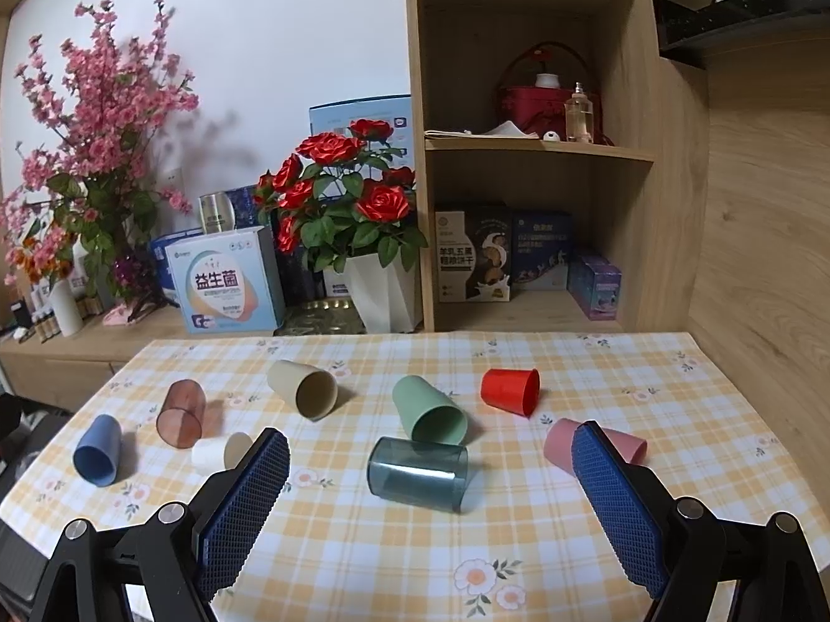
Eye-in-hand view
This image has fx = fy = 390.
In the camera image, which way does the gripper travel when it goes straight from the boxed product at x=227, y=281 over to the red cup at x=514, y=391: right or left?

Right

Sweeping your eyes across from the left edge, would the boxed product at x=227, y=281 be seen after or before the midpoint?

Before

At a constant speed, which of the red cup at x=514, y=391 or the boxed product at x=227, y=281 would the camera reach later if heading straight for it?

The boxed product

